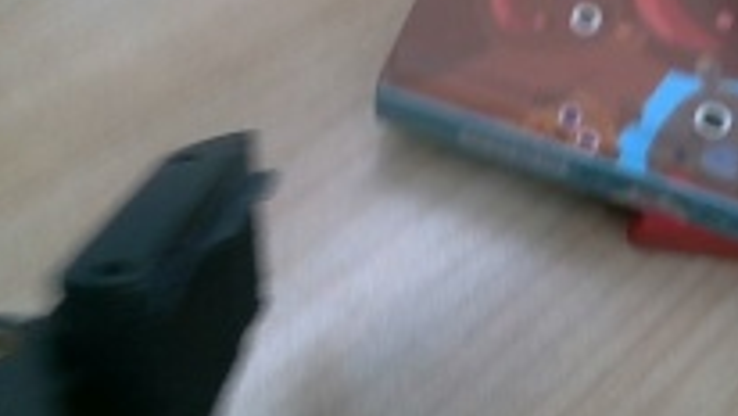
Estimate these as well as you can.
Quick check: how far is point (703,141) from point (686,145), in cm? 0.3 cm
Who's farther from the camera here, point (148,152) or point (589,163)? point (148,152)
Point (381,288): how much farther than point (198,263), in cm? 6.5 cm
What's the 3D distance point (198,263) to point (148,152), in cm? 8.4 cm
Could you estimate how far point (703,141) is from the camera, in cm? 12.8 cm
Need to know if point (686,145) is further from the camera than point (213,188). yes
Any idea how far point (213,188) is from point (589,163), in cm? 6.9 cm
